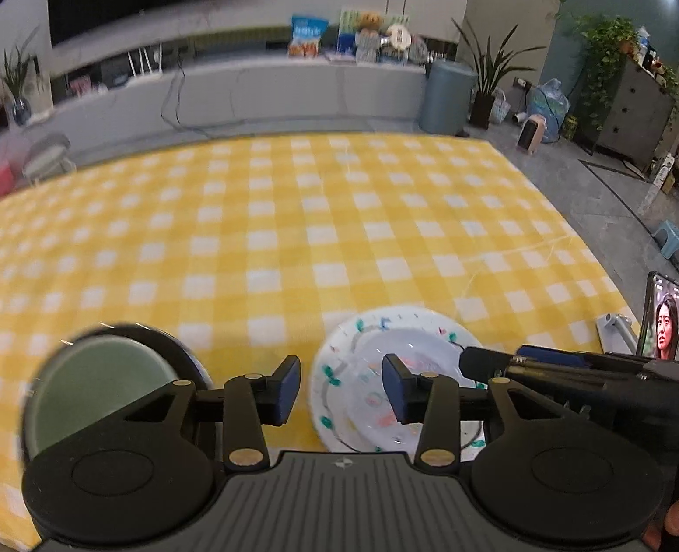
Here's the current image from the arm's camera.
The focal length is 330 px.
**Question:** Is there a yellow checked tablecloth in view?
**Answer:** yes

**Question:** Give me the range from the camera to the surface at <602, 156>. Tell me briefly.
**Answer:** Depth: 1.96 m.

